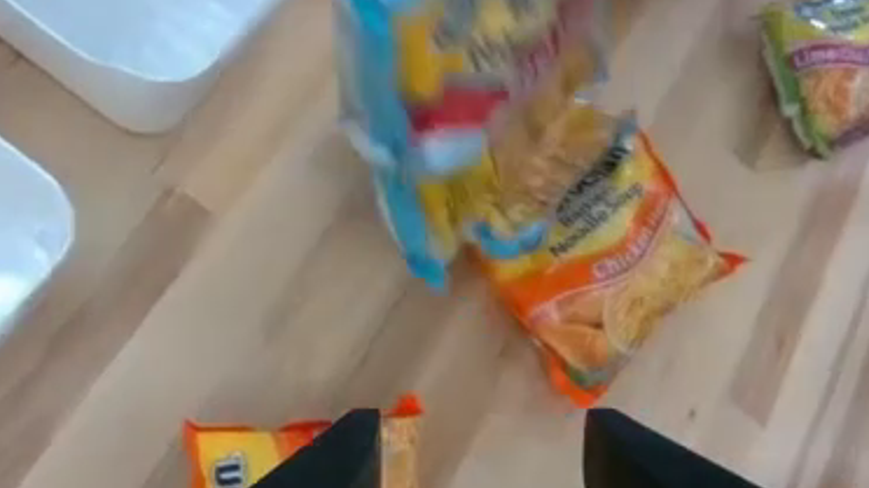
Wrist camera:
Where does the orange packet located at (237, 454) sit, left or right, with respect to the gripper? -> left
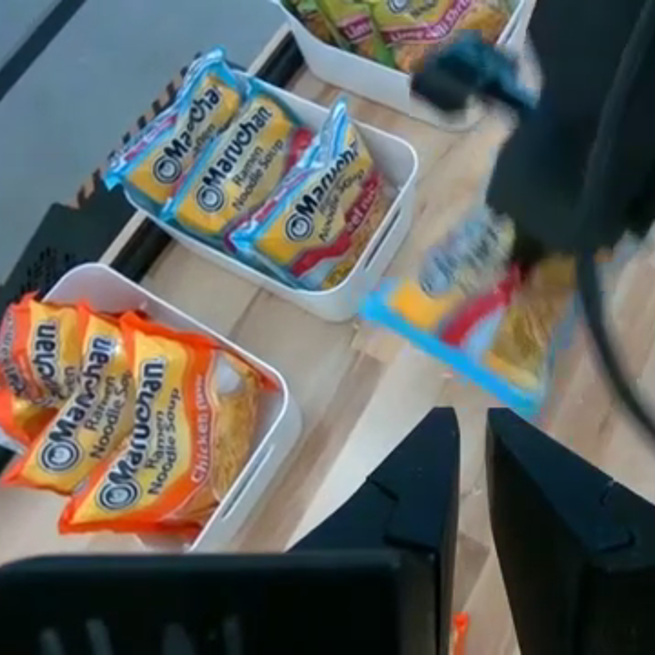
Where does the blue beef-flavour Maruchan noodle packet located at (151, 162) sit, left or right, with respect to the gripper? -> left
